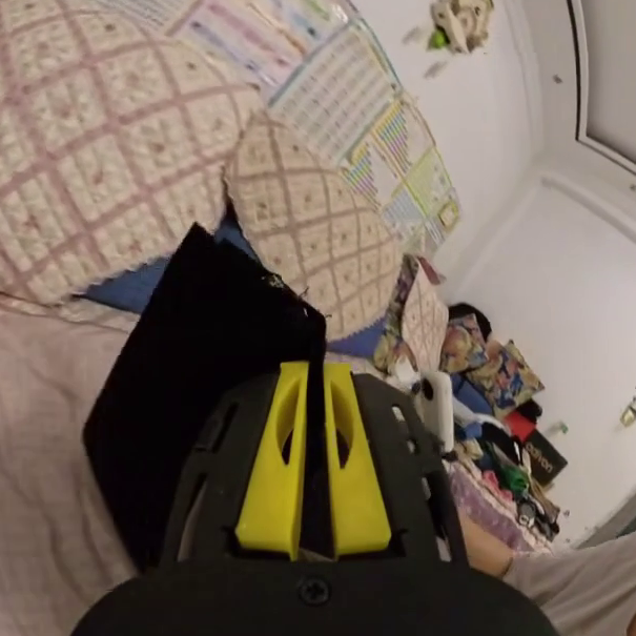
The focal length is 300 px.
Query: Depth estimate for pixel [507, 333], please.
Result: Around 268.5 cm
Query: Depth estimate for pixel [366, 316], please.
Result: Around 142.4 cm
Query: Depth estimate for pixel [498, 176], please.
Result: Around 244.4 cm
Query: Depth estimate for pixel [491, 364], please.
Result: Around 247.3 cm
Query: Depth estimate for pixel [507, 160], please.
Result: Around 235.8 cm
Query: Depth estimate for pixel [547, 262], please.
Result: Around 249.7 cm
